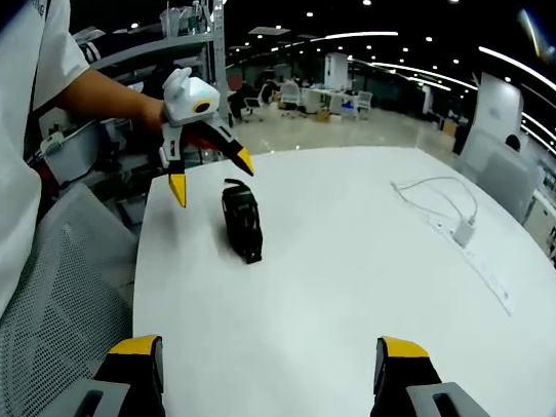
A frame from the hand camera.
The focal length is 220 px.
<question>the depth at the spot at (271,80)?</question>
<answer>480cm</answer>
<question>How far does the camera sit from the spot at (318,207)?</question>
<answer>41cm</answer>
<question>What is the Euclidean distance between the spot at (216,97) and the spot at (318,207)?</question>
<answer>26cm</answer>
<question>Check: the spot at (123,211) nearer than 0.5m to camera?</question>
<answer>no</answer>
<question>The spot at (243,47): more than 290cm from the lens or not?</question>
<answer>yes</answer>
